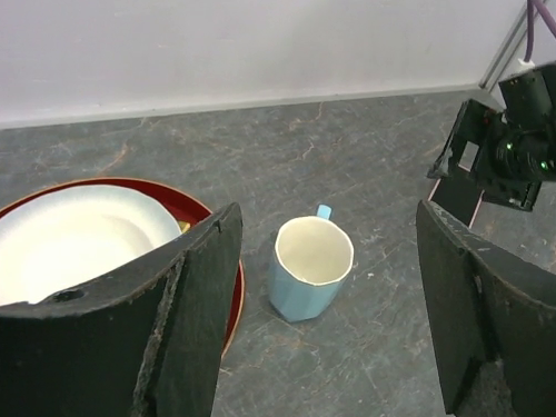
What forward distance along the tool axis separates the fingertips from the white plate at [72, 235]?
Around 14.6 centimeters.
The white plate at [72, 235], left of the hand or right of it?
Left.
